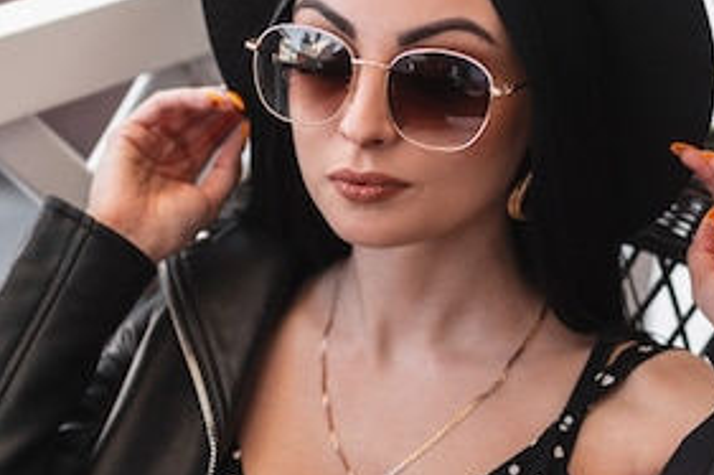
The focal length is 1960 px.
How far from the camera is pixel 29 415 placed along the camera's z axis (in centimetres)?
137

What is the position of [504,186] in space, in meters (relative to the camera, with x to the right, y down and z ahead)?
(0.10, -0.03, 1.29)

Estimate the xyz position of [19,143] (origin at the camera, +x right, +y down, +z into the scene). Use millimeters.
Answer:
(-265, -74, 1533)

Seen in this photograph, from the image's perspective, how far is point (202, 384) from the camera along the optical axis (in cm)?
139

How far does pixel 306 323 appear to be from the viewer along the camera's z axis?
145 centimetres

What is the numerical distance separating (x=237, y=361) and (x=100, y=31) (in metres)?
0.31

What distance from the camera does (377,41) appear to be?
123 centimetres

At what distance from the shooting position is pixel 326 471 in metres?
1.38

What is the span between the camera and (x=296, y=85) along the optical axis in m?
1.26

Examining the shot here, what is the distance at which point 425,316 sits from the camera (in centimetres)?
137

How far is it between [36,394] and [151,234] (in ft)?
0.48

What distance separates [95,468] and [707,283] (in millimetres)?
451

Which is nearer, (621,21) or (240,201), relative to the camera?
(621,21)

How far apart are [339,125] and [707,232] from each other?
27 cm

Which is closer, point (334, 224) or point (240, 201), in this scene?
point (334, 224)

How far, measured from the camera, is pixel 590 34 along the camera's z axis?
1.27 meters

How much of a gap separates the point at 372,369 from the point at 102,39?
36 centimetres

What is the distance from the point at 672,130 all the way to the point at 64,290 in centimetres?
43

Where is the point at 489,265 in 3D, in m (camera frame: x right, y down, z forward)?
(0.09, 0.02, 1.36)

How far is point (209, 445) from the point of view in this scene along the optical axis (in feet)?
4.54
